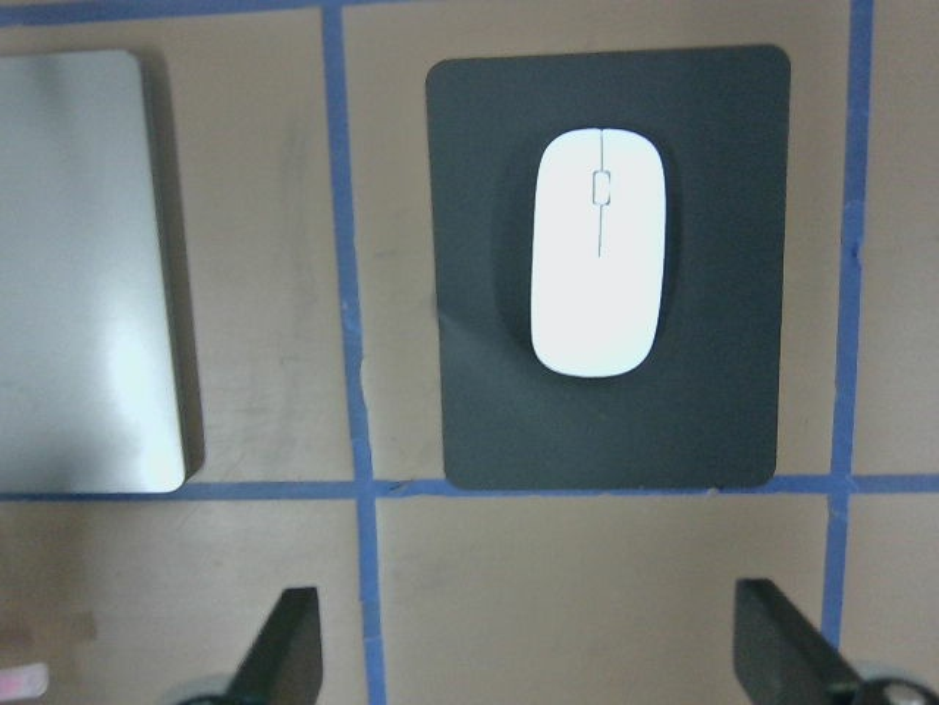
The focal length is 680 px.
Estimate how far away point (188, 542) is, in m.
0.363
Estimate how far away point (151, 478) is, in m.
0.350
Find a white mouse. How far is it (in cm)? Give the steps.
Location: (597, 246)
Endpoints: (593, 377), (603, 129)
Span in the image = √((603 − 593)² + (377 − 129)²) = 248 px
Real span ≈ 11.2 cm
Distance = focal length × real span / span in the image = 680 × 11.2 / 248 = 30.7 cm
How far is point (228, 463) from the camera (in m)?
0.354
